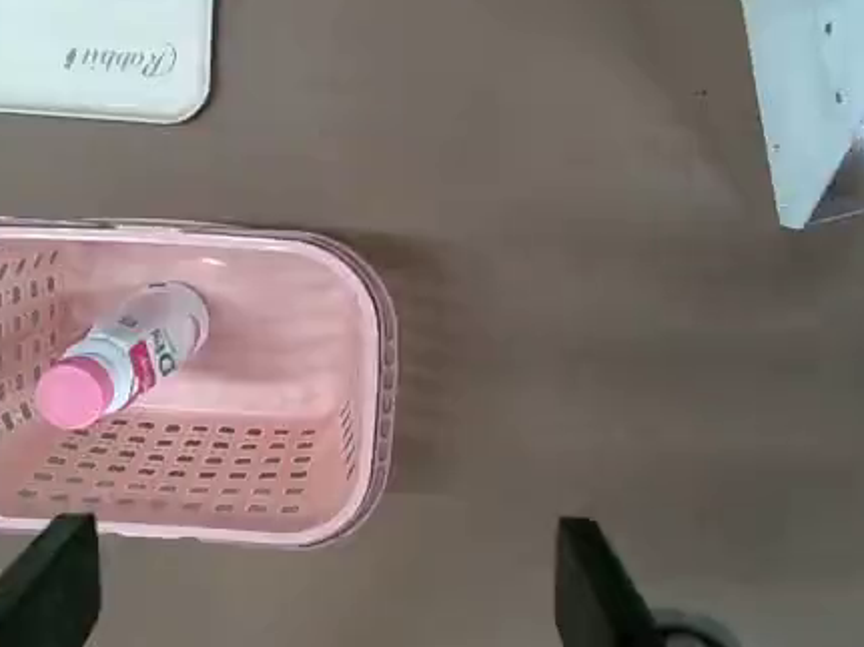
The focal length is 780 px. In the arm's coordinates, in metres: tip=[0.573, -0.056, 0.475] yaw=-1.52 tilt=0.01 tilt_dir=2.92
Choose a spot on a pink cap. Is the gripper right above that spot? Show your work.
Pink cap: at (75, 389)
Spot straight below the gripper: (371, 289)
Offset right in the picture ≈ -0.166 m
Offset up in the picture ≈ -0.052 m
Picture right, in the arm's axes = (cos(yaw), sin(yaw)) = (cos(-1.52), sin(-1.52)) = (0.051, -0.999)
Picture up, in the arm's axes = (-sin(yaw), cos(yaw)) = (0.999, 0.051)
Move = offset right × picture right + offset up × picture up = -0.166 × (0.051, -0.999) + (-0.052) × (0.999, 0.051) = (-0.060, 0.163) m
New position = tip + move = (0.573, -0.056) + (-0.060, 0.163) = (0.513, 0.107) m
Distance to move = √((-0.060)² + 0.163²) = 0.174 m
Lined up (within 0.02 m)? 0.174 ≥ 0.02, so no
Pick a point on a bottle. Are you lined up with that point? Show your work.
Bottle: at (133, 349)
Spot straight below the gripper: (371, 289)
Offset right in the picture ≈ -0.148 m
Offset up in the picture ≈ -0.041 m
Picture right, in the arm's axes = (cos(yaw), sin(yaw)) = (cos(-1.52), sin(-1.52)) = (0.051, -0.999)
Picture up, in the arm's axes = (-sin(yaw), cos(yaw)) = (0.999, 0.051)
Move = offset right × picture right + offset up × picture up = -0.148 × (0.051, -0.999) + (-0.041) × (0.999, 0.051) = (-0.049, 0.146) m
New position = tip + move = (0.573, -0.056) + (-0.049, 0.146) = (0.524, 0.090) m
Distance to move = √((-0.049)² + 0.146²) = 0.154 m
Lined up (within 0.02 m)? 0.154 ≥ 0.02, so no
